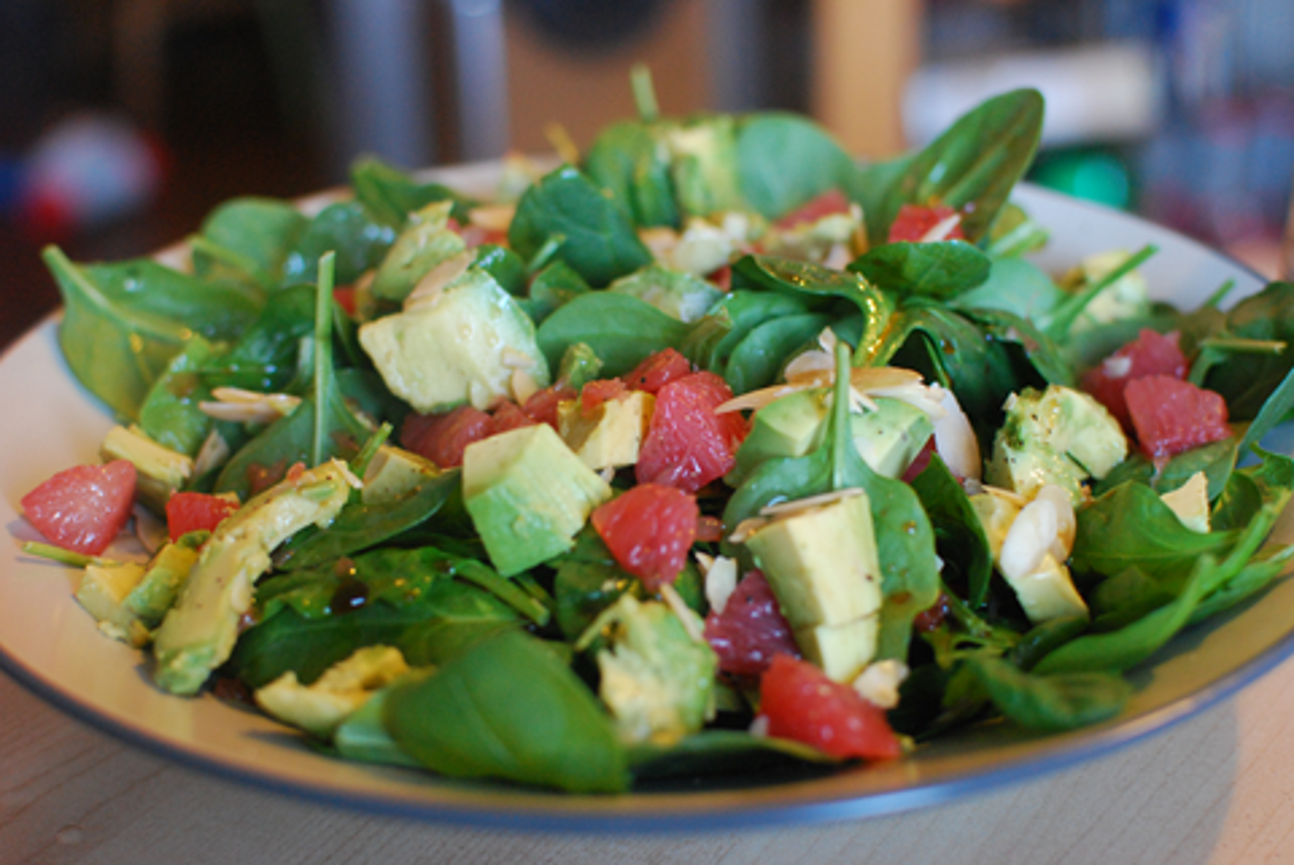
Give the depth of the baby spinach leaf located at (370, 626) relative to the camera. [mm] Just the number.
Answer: 243
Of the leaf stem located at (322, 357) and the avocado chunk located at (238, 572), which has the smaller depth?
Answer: avocado chunk
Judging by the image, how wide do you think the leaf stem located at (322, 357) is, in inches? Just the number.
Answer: 0.1
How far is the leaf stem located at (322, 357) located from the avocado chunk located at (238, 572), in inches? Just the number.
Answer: 2.3
